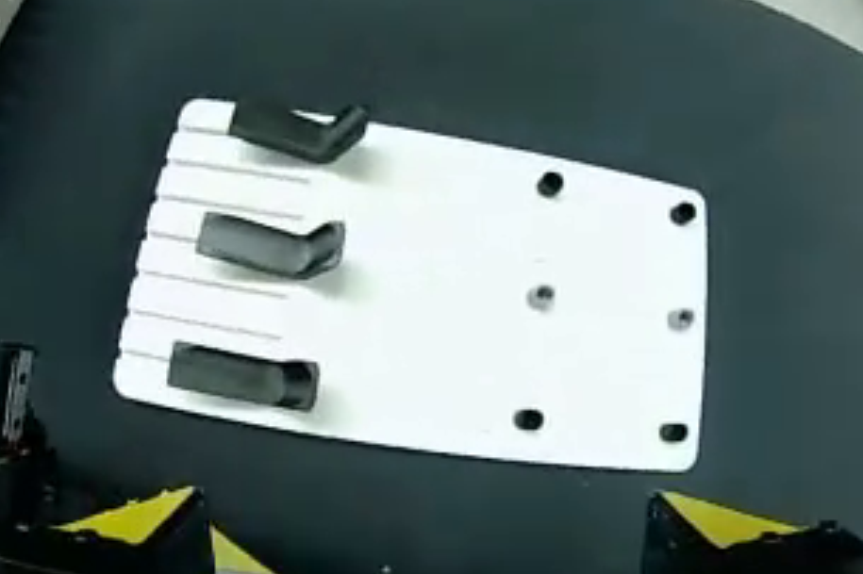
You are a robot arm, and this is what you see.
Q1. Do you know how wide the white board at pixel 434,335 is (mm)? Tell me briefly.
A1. Measured across, the white board at pixel 434,335 comes to 158mm.

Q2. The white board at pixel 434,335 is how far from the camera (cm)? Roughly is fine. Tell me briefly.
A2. The distance between the lens and the white board at pixel 434,335 is 28cm.

